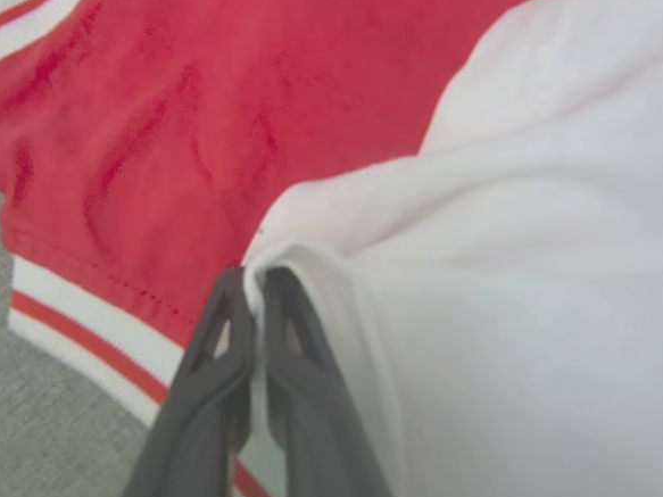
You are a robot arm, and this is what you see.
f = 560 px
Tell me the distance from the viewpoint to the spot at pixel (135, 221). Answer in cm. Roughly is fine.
12 centimeters, roughly.
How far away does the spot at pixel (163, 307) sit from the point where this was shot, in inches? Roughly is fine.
Around 5 inches.
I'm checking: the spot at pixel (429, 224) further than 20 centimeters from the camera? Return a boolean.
false
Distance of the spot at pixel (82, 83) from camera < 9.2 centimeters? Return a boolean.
false
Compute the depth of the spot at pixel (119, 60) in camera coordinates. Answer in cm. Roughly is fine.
Close to 14 centimeters.
